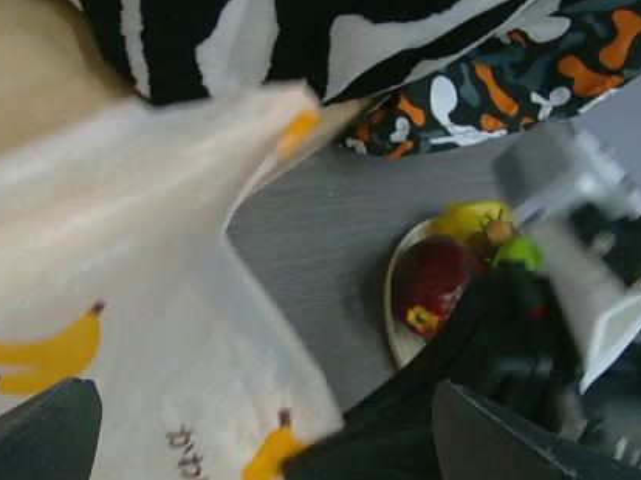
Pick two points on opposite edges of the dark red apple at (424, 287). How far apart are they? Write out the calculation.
Actual span ≈ 7.1 cm
Endpoints: (400, 319), (458, 243)
Apparent span = √((458 − 400)² + (319 − 243)²) = 96 px
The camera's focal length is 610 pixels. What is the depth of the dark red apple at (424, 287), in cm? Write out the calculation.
Distance = focal length × actual span ÷ apparent span = 610 × 7.1 ÷ 96 = 45.1 cm
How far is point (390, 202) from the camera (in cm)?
53.8
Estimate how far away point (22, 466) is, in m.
0.104
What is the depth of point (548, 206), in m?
0.172
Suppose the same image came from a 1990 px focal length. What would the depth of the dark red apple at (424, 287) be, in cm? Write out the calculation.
Distance = focal length × actual span ÷ apparent span = 1990 × 7.1 ÷ 96 = 147.2 cm
